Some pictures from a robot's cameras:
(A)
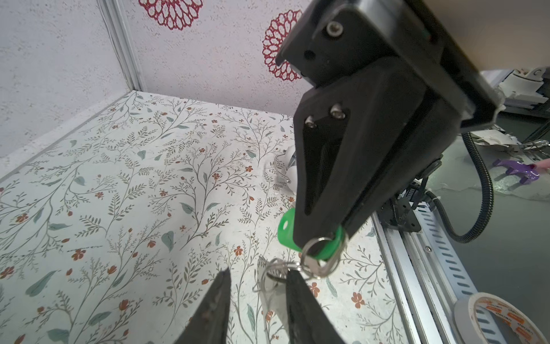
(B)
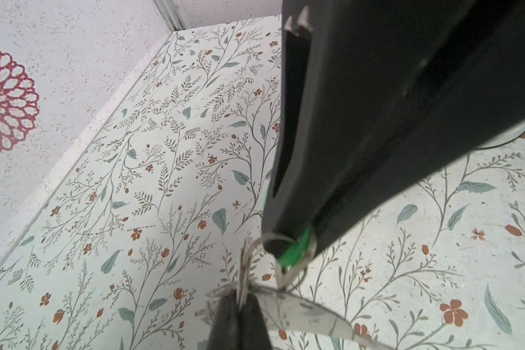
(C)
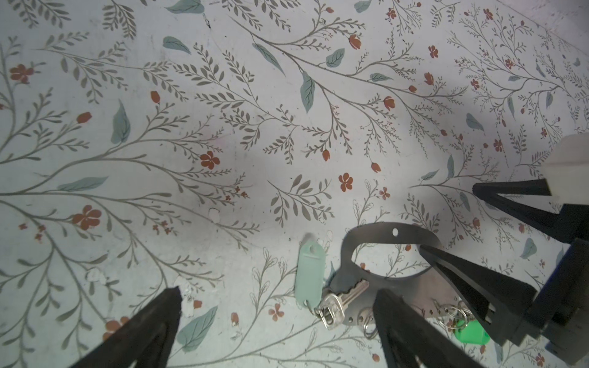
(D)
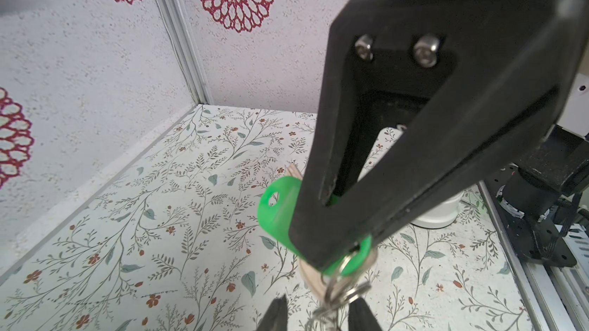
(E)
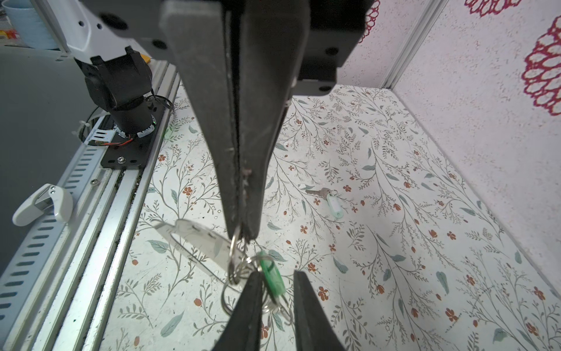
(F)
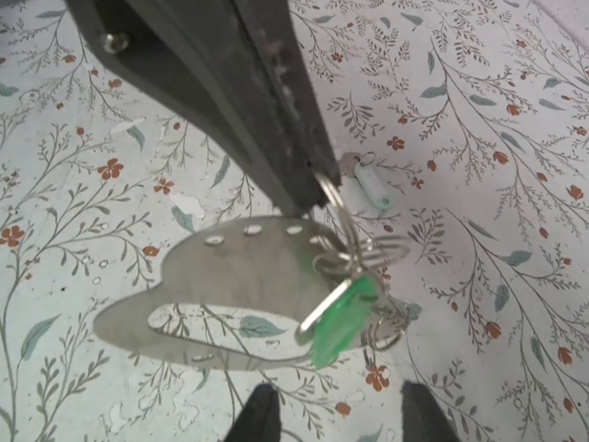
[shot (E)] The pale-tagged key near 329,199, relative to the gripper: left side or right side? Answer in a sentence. Pretty sure it's right.
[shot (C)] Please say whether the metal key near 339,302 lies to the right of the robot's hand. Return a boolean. true
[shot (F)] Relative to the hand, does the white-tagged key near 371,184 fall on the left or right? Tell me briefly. Hmm, right.
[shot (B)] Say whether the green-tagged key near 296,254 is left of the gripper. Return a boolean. false
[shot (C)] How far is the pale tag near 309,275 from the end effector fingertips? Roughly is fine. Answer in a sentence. The gap is 4 inches.
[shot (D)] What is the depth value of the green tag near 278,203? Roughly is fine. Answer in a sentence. I'd say 4 inches.
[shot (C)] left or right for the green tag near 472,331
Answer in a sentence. I'm going with right.
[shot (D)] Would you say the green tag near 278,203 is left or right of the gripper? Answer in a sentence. That's left.
